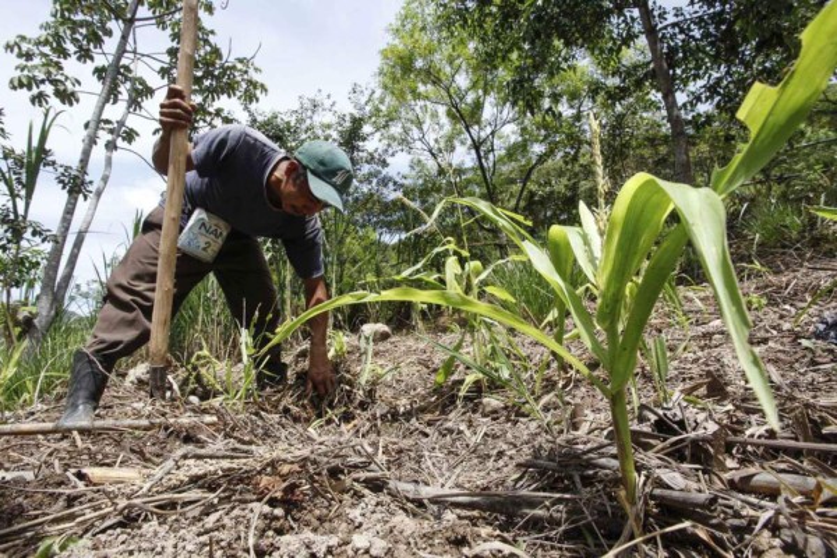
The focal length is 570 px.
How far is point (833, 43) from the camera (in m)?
0.782
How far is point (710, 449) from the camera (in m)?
1.107
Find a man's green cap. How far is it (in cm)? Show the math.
Pixel: (327, 170)
Endpoints: (311, 141), (342, 211)
Span in the image = √((342 − 311)² + (211 − 141)²) = 77 px
Real span ≈ 28.6 cm
Distance from the camera = focal length × real span / span in the image = 570 × 28.6 / 77 = 211.7 cm
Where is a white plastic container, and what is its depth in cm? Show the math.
Pixel: (202, 236)
Endpoints: (191, 255), (215, 216)
Span in the image = √((215 − 191)² + (255 − 216)²) = 46 px
Real span ≈ 17.7 cm
Distance from the camera = focal length × real span / span in the image = 570 × 17.7 / 46 = 219.3 cm
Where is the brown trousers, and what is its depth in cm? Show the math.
Pixel: (187, 275)
Endpoints: (102, 307), (269, 272)
Span in the image = √((269 − 102)² + (307 − 272)²) = 171 px
Real span ≈ 63.7 cm
Distance from the camera = focal length × real span / span in the image = 570 × 63.7 / 171 = 212.3 cm
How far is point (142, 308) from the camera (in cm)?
199.2
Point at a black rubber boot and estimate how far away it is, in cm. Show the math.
Pixel: (84, 389)
Endpoints: (74, 426), (92, 355)
Span in the image = √((92 − 74)² + (426 − 355)²) = 73 px
Real span ≈ 23.0 cm
Distance from the camera = focal length × real span / span in the image = 570 × 23.0 / 73 = 179.6 cm
